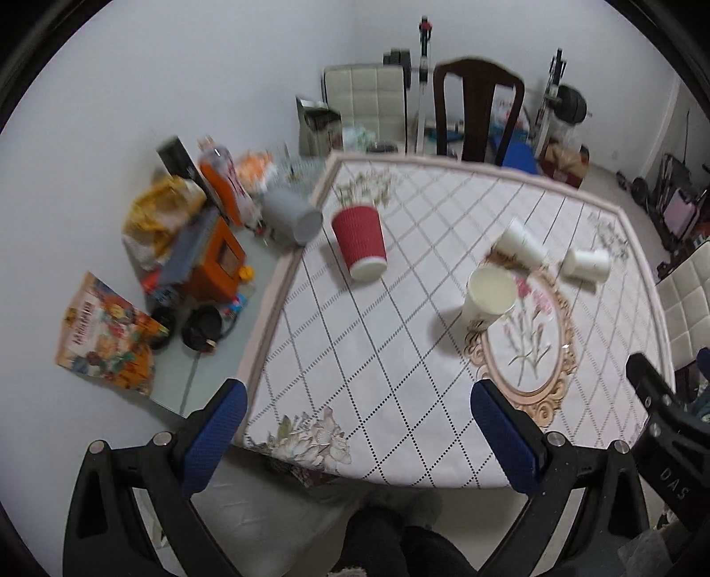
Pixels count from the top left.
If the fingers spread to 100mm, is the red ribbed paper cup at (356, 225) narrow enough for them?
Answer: yes
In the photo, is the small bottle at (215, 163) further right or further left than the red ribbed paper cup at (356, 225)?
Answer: left
